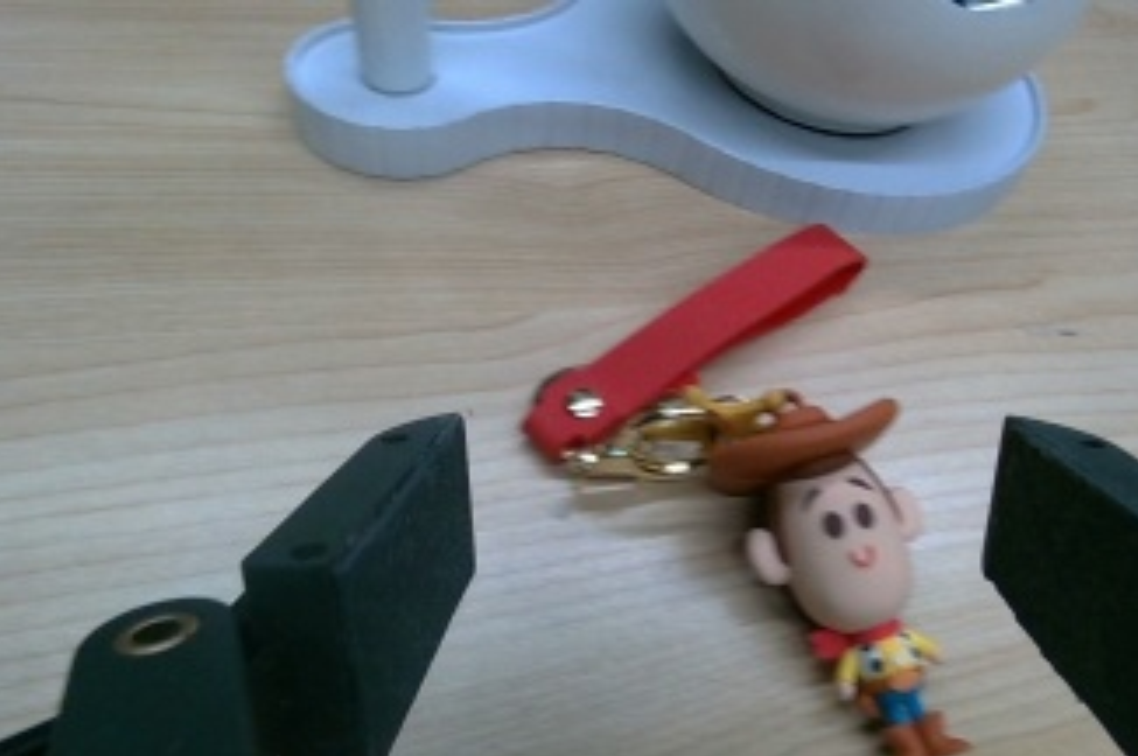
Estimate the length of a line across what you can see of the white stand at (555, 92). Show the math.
True span ≈ 23.2 cm
Edge pixels: (289, 62), (1034, 147)
Span in the image = √((1034 - 289)² + (147 - 62)²) = 750 px
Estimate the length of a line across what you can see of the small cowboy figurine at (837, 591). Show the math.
True span ≈ 6.0 cm
Edge pixels: (794, 408), (865, 711)
Span in the image = √((865 - 794)² + (711 - 408)²) = 311 px
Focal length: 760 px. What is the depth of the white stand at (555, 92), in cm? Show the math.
Distance from the camera = focal length × true span / span in the image = 760 × 23.2 / 750 = 23.5 cm
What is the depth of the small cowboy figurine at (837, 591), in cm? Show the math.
Distance from the camera = focal length × true span / span in the image = 760 × 6.0 / 311 = 14.7 cm
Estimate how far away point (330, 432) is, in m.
0.161
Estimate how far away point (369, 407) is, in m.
0.167
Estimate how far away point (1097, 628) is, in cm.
8.0
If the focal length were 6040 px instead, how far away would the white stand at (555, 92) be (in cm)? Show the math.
Distance from the camera = focal length × true span / span in the image = 6040 × 23.2 / 750 = 186.8 cm
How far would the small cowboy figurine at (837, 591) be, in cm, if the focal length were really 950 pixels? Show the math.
Distance from the camera = focal length × true span / span in the image = 950 × 6.0 / 311 = 18.3 cm
